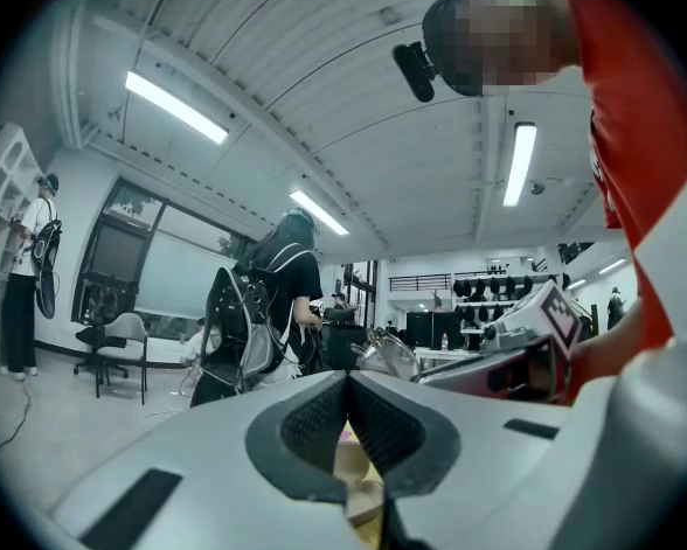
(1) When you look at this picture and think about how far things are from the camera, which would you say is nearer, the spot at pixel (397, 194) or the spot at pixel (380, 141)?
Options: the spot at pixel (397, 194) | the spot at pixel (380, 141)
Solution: the spot at pixel (380, 141)
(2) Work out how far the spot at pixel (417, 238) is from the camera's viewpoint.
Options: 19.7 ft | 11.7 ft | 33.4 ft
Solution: 11.7 ft
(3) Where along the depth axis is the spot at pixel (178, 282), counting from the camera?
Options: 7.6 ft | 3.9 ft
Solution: 7.6 ft
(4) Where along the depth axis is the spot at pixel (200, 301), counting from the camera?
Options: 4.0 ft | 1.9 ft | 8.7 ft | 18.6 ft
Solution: 8.7 ft
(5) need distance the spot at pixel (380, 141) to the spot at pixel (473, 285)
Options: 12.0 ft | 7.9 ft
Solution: 7.9 ft
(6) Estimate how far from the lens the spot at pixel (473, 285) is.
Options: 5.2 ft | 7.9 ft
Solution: 7.9 ft
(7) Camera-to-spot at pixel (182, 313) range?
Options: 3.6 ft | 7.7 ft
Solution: 7.7 ft
